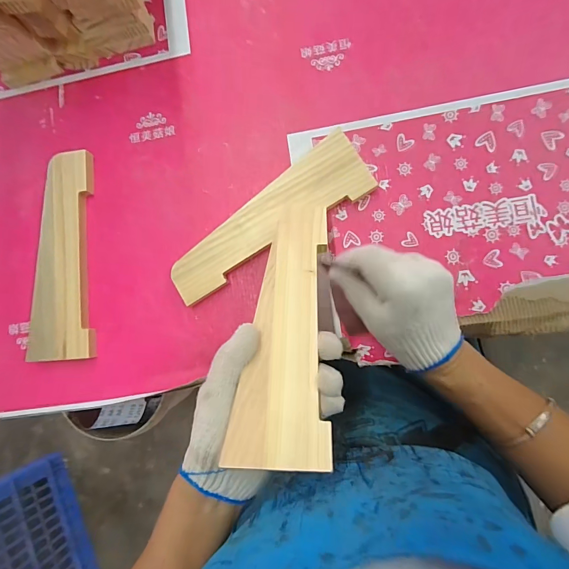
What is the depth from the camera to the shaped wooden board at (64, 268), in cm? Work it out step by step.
Edge pixels: (60, 153), (60, 361)
Real span across the view ≈ 24.9 cm
Span in the image = 361 - 153 = 208 px
Focal length ≈ 350 px
Distance = focal length * real span / span in the image = 350 * 24.9 / 208 = 41.9 cm
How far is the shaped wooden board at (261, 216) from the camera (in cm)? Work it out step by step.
Edge pixels: (173, 284), (359, 156)
Real span across the view ≈ 25.0 cm
Span in the image = sqrt((359 - 173)^2 + (284 - 156)^2) = 226 px
Distance = focal length * real span / span in the image = 350 * 25.0 / 226 = 38.7 cm
